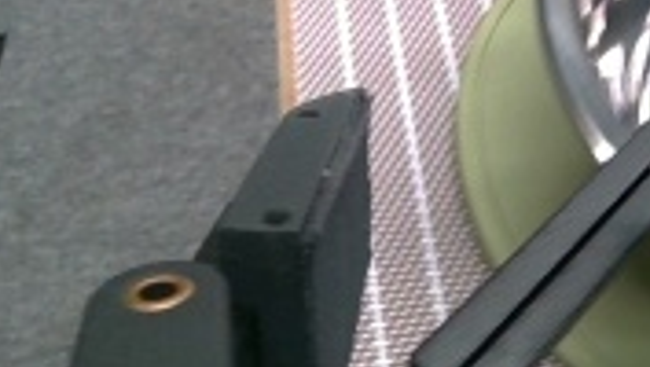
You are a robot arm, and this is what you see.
distance from camera to the spot at pixel (152, 159) ... 38.8 inches
distance from camera to the spot at pixel (104, 78) ... 41.6 inches
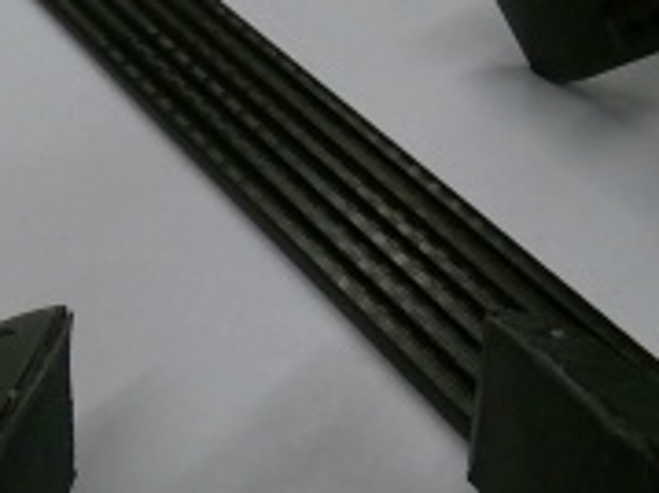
distance from camera to the rods at pixel (311, 174) ... 5.6 inches
distance from camera to the spot at pixel (539, 9) ... 6.3 inches
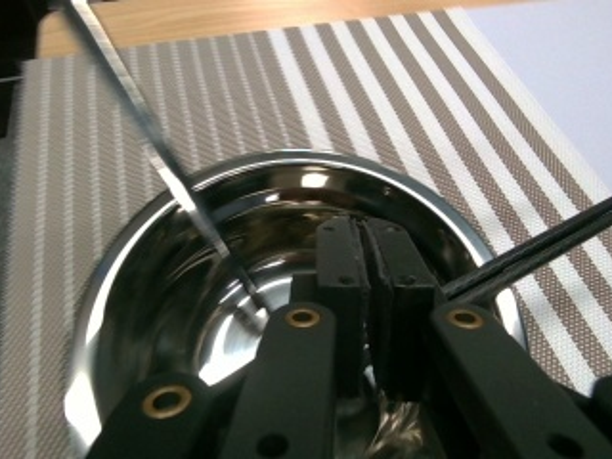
distance from camera to the striped placemat at pixel (414, 106) ... 9.9 inches
distance from camera to the steel bowl at pixel (153, 316) ... 5.7 inches
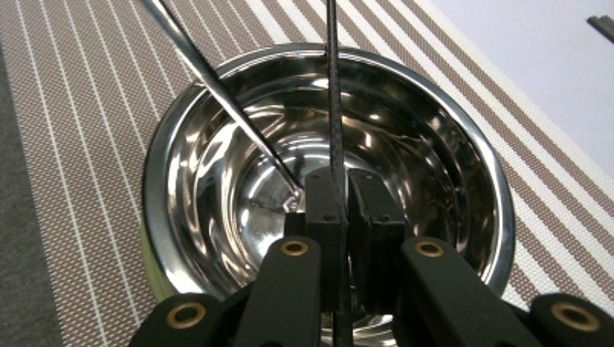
distance from camera to the shiny steel bowl at pixel (416, 132) ... 6.3 inches
distance from camera to the silver rod at pixel (219, 94) ... 5.4 inches
